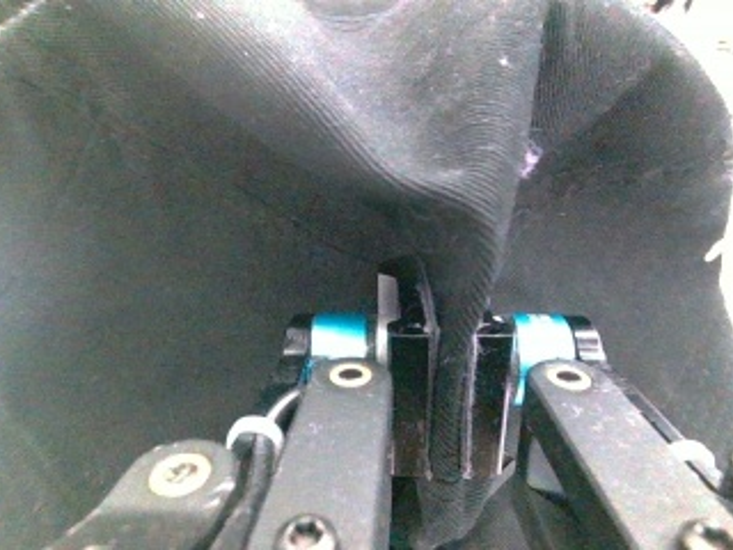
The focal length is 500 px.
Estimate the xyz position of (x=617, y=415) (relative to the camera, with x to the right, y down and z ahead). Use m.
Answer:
(0.033, 0.019, 0.064)

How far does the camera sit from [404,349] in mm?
81

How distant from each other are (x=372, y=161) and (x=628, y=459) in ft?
0.18

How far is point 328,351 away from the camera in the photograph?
8.5 cm

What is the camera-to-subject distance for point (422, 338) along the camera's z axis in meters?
0.08

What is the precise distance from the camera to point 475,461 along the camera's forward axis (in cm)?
8.7

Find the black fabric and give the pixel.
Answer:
(241, 207)

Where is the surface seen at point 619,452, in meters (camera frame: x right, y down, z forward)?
(0.030, 0.021, 0.058)

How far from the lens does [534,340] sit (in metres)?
0.08

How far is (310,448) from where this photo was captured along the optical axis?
6.0 cm

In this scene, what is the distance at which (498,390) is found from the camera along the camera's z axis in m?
0.08

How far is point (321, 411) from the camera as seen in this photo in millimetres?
66

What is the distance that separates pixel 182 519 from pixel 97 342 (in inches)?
2.76
